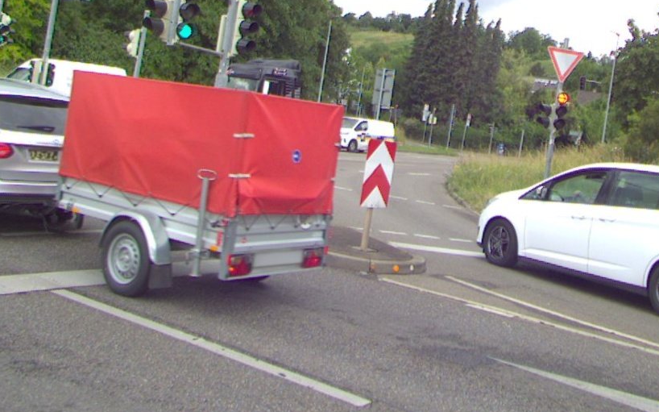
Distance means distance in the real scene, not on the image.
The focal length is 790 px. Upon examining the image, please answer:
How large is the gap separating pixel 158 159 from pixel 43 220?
6.92 ft

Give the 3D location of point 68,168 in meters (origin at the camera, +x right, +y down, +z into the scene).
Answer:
(-2.43, -0.36, 7.86)

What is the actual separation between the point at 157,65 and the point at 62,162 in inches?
1945

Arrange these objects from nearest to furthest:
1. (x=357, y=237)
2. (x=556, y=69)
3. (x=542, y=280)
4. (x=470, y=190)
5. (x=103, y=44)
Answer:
(x=357, y=237) → (x=542, y=280) → (x=556, y=69) → (x=470, y=190) → (x=103, y=44)

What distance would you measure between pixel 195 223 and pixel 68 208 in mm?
2212

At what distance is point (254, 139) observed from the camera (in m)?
5.70

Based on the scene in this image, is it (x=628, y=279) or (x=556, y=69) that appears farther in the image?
(x=556, y=69)

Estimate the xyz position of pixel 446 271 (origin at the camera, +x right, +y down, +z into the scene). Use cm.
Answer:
(140, 74, 944)

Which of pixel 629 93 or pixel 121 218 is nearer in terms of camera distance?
pixel 121 218

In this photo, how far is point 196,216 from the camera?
6.07 meters

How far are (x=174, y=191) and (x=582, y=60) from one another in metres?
13.3

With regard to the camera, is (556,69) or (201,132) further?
(556,69)

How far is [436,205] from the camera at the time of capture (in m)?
19.9

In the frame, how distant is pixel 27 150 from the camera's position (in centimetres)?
746

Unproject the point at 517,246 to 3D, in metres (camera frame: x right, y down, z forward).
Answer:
(2.51, 0.52, 10.49)

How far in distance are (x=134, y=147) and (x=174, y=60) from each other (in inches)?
2030

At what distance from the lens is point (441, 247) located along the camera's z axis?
11972mm

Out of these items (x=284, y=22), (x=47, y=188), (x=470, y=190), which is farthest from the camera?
(x=284, y=22)

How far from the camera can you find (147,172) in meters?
6.31

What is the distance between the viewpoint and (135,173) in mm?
6450

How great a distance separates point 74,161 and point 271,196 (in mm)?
3031

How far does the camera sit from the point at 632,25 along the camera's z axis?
1661 inches

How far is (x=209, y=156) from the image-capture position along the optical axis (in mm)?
5955
